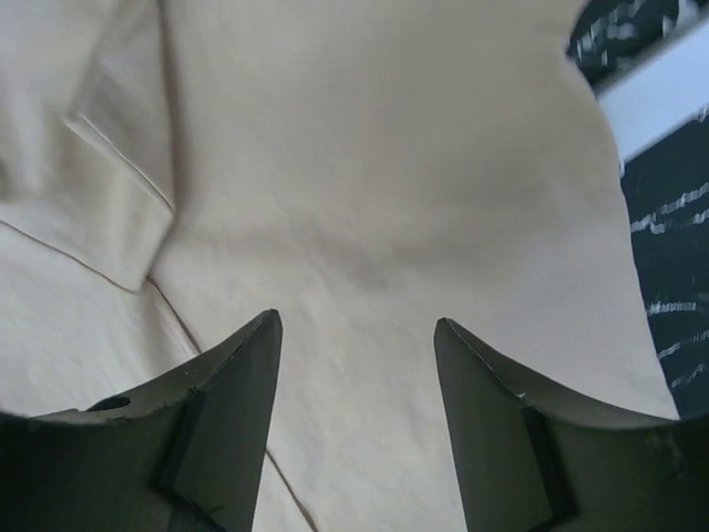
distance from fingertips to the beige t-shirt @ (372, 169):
8 cm
